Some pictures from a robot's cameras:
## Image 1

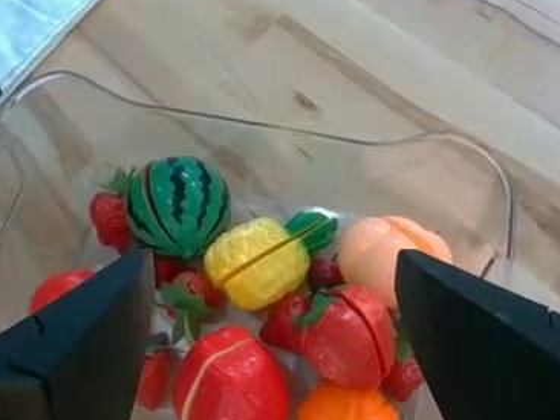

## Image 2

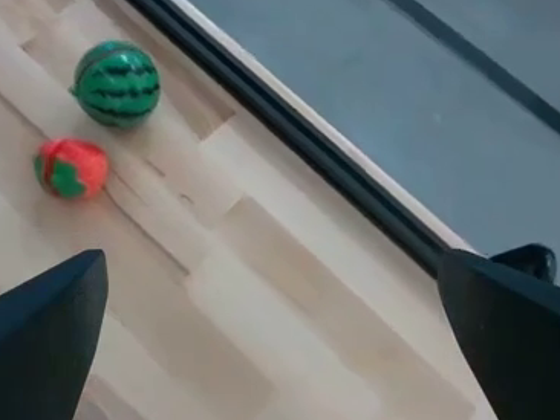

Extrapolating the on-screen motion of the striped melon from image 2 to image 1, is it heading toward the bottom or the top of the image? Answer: the bottom
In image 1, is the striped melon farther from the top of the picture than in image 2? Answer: yes
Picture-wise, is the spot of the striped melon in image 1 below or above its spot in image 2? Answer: below
